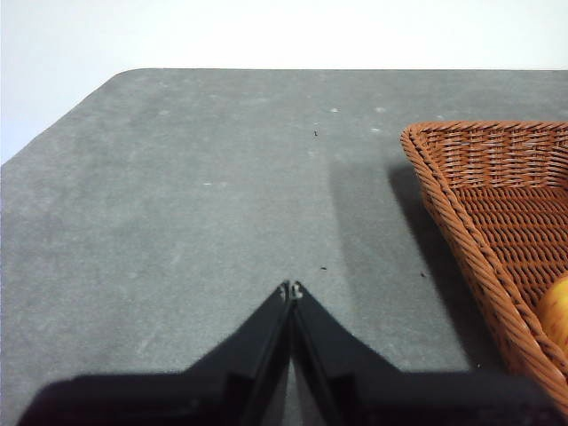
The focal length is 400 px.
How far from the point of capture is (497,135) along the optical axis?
37.3cm

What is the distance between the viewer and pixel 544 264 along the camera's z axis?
0.965 ft

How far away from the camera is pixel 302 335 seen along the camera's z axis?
0.098 m

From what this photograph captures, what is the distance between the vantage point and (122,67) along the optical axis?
2.362ft

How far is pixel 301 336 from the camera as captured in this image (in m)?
0.100

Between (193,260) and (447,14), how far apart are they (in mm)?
629

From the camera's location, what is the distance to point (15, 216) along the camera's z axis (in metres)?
0.358

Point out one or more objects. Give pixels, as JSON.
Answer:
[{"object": "basket", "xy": [461, 195]}]

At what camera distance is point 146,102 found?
59.5cm

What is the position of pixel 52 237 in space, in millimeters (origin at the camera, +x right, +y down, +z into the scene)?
(-197, 20, 335)

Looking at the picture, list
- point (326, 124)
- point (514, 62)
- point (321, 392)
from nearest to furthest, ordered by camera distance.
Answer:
1. point (321, 392)
2. point (326, 124)
3. point (514, 62)

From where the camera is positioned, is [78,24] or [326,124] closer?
[326,124]

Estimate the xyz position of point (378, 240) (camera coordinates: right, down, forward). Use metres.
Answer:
(0.073, 0.023, 0.334)

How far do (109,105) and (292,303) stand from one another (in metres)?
0.571

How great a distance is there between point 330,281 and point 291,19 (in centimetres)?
55.0

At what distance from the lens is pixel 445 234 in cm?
27.6

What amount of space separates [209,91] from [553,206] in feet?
1.601

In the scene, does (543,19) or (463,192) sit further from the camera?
(543,19)
